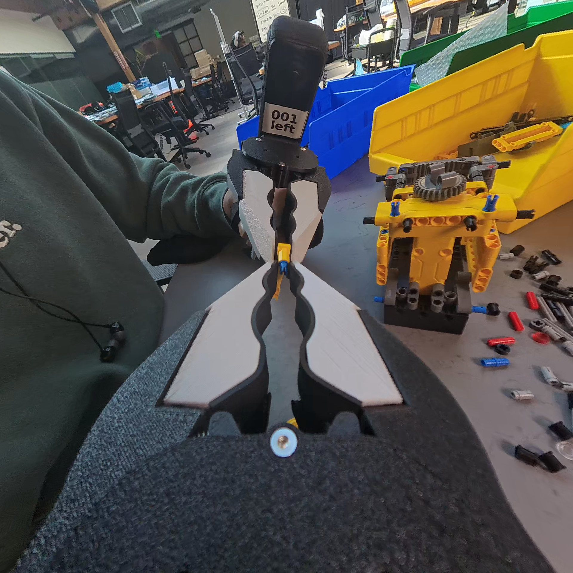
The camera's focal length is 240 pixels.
Relative to the camera, the small blue plastic pin at (283, 267) sits at a depth of 14.2 centimeters.
A straight line from the small blue plastic pin at (283, 267) to the spot at (440, 60) would be 56.0 centimeters long.
The vector from the spot at (197, 185) to the spot at (516, 200) has a length of 35.9 centimeters.
